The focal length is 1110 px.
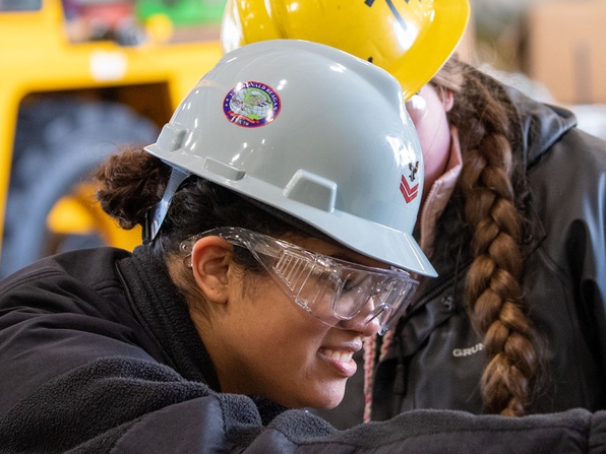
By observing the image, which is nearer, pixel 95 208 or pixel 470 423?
pixel 470 423

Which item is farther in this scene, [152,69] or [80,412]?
[152,69]

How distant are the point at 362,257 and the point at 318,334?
12 cm

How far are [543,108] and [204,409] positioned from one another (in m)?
0.96

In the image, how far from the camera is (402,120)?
1571 millimetres

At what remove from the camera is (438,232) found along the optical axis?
6.40 feet

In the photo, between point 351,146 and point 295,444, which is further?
point 351,146

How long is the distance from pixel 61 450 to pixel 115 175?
58cm

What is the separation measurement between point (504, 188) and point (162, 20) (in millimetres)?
4521

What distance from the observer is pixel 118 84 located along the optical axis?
6.12 meters

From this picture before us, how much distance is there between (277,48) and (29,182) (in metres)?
4.12

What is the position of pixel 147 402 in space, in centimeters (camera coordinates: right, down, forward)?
(-17, 20, 125)

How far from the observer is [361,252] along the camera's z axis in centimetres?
148

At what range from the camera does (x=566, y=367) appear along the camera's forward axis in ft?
5.77

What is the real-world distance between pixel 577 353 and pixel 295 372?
502 mm

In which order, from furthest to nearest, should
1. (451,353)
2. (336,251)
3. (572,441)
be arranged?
1. (451,353)
2. (336,251)
3. (572,441)

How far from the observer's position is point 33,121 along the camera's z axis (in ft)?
18.3

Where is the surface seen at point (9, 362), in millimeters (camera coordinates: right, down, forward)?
(-341, 157, 1310)

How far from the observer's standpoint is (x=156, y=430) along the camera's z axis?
4.00 feet

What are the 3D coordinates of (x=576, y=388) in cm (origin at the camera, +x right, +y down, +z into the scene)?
(44, 26, 176)

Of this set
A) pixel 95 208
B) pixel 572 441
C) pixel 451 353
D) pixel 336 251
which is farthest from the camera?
pixel 95 208

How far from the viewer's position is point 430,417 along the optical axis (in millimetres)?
1252

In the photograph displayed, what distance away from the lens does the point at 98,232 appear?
19.5 ft
